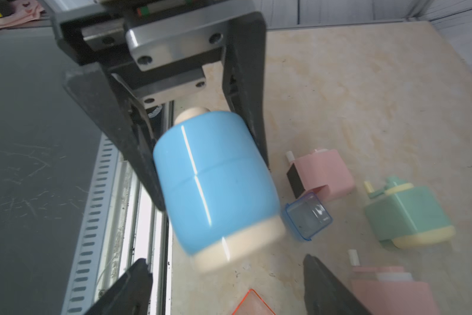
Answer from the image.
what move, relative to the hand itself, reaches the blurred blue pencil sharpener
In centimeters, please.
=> left 0.8, up 3.3, forward 1.4
